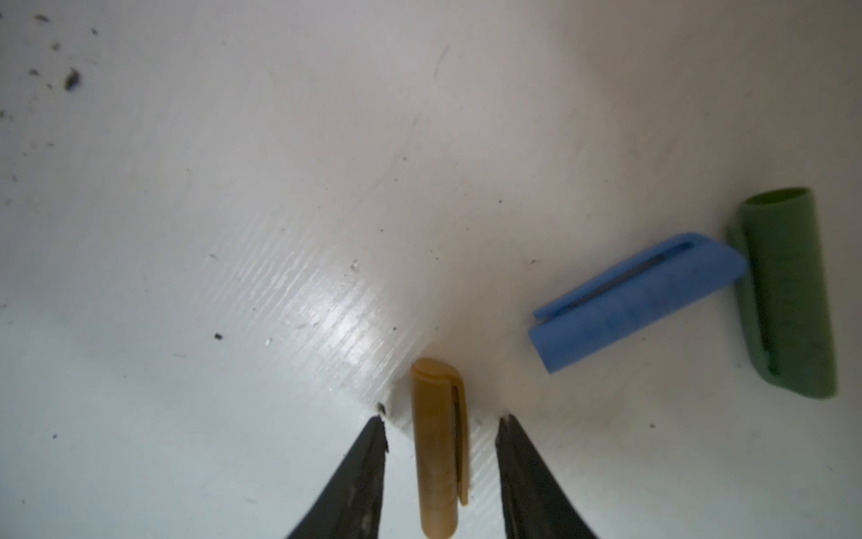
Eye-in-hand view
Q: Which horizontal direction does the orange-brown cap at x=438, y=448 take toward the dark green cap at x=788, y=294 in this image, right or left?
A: right
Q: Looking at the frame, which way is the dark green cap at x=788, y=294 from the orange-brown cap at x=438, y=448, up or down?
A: up
